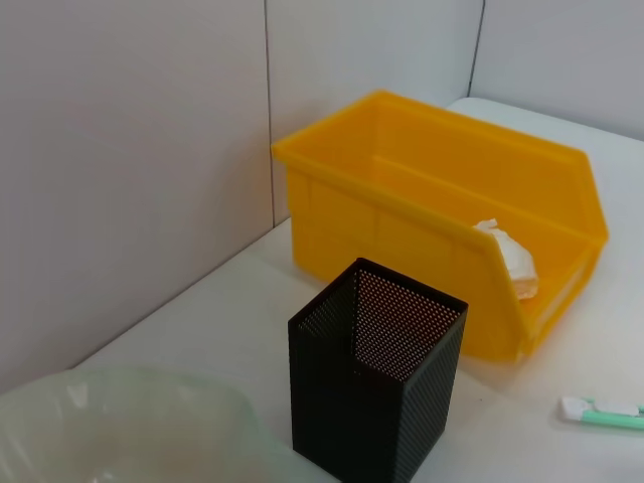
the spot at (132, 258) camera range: 44.4 cm
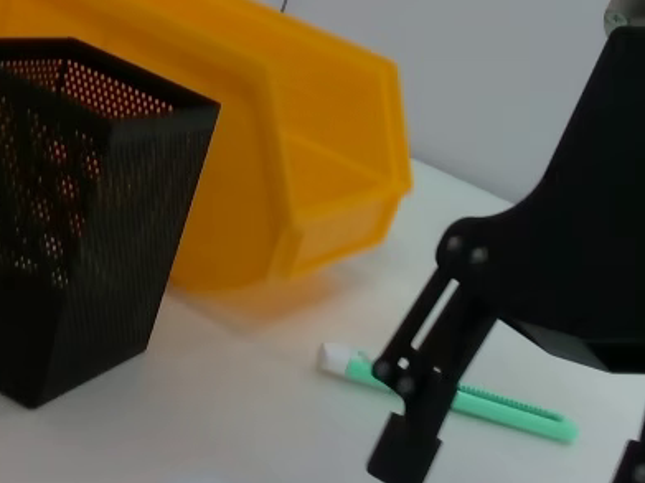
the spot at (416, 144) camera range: 87.7 cm
